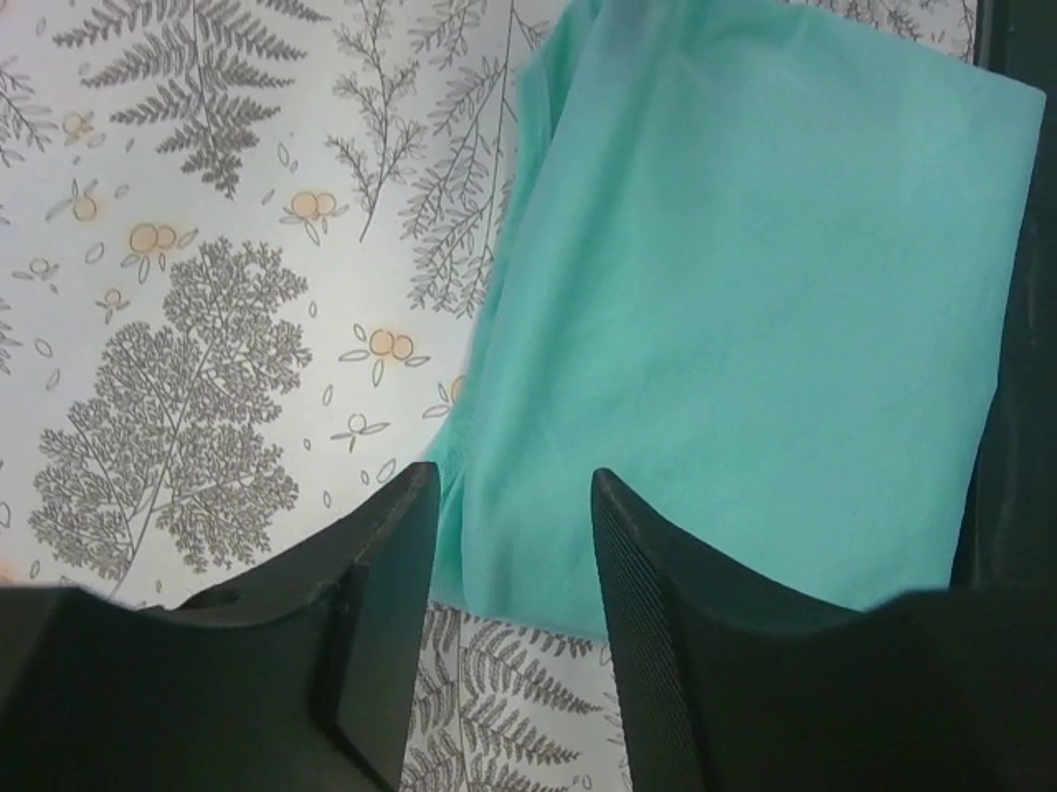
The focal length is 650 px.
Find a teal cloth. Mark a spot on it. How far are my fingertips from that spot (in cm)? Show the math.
Where the fingertips would meet: at (509, 480), depth ≈ 14.9 cm
Teal cloth: at (744, 312), depth ≈ 23.0 cm
Forward = object depth - fingertip depth = 23.0 - 14.9 = 8.1 cm
Right of the fingertips ≈ 8.3 cm
Down from the fingertips ≈ -5.0 cm
Straight-line distance = √(forward² + right² + down²) = √(8.1² + 8.3² + (-5.0)²) = 12.6 cm
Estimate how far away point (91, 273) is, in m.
0.23
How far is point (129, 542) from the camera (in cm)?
22.5
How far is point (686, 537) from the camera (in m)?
0.10
